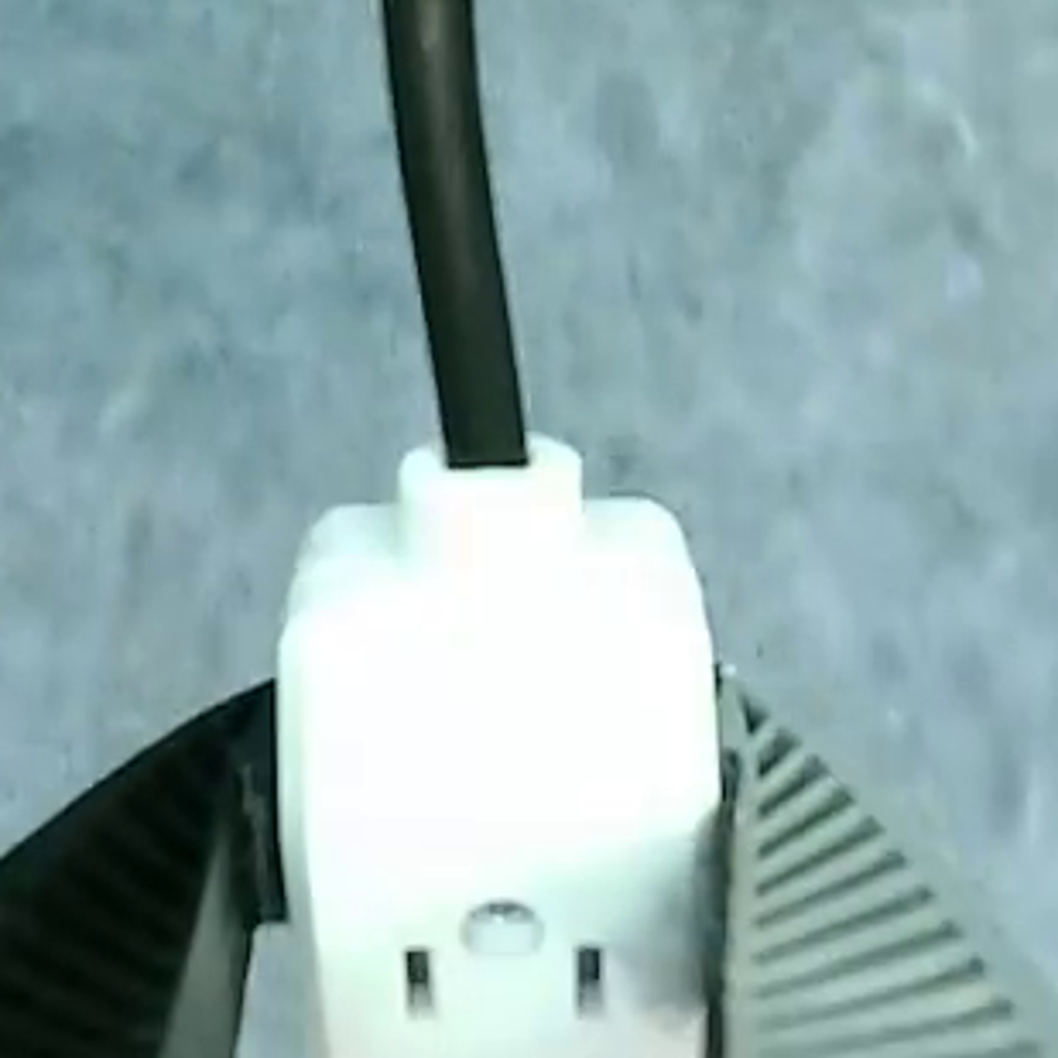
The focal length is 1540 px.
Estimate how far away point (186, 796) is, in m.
0.114
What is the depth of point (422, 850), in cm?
11.1
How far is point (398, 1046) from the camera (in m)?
0.117
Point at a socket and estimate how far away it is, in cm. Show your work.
Pixel: (491, 840)
Endpoints: (282, 802), (717, 802)
Span in the image = 717 - 282 = 435 px
Real span ≈ 3.1 cm
Distance = focal length · real span / span in the image = 1540 · 3.1 / 435 = 11.0 cm
